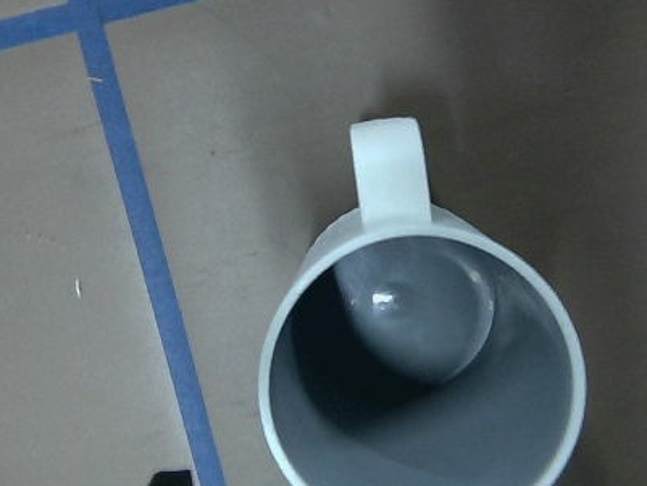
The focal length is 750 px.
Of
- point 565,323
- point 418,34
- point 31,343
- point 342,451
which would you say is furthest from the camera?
point 31,343

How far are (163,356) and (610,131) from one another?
18.5 centimetres

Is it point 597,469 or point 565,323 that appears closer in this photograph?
point 565,323

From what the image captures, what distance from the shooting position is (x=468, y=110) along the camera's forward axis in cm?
26.8

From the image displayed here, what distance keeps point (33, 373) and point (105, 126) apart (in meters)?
0.099

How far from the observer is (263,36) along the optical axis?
265 millimetres

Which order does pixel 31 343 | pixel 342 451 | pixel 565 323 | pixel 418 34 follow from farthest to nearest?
pixel 31 343 > pixel 418 34 > pixel 342 451 > pixel 565 323

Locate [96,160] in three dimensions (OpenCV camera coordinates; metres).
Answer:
(-0.082, -0.030, 0.274)

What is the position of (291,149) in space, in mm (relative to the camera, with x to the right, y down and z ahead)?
(-12, -34, 272)

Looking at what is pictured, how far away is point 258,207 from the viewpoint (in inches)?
10.87

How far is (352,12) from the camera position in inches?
10.33

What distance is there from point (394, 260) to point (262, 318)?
0.055m

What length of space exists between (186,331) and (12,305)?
0.066 m

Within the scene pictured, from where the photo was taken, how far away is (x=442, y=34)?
263 mm

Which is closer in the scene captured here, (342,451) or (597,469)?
(342,451)

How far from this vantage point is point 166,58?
0.267m

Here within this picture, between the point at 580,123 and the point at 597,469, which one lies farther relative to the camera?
the point at 597,469

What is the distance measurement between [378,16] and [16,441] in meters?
0.212

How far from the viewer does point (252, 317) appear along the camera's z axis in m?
0.284

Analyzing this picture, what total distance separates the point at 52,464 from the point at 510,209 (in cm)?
20.3

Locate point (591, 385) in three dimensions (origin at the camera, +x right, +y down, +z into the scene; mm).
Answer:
(103, 55, 285)

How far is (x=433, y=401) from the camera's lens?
27.0 cm

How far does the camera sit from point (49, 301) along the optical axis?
28.4cm
